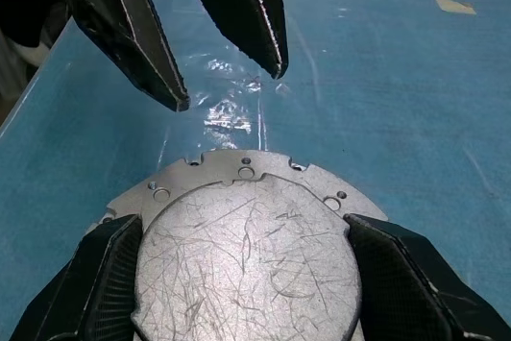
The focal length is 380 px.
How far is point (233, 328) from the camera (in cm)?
7.7
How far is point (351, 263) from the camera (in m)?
0.088
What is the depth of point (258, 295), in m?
0.082
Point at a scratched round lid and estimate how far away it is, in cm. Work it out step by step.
Pixel: (249, 287)
Opposite edges: (141, 246), (358, 305)
Apparent size = sqrt((358 - 141)**2 + (305 - 246)**2) = 225 px
True size ~ 5.0 cm
Depth = focal length * true size / apparent size = 380 * 5.0 / 225 = 8.4 cm
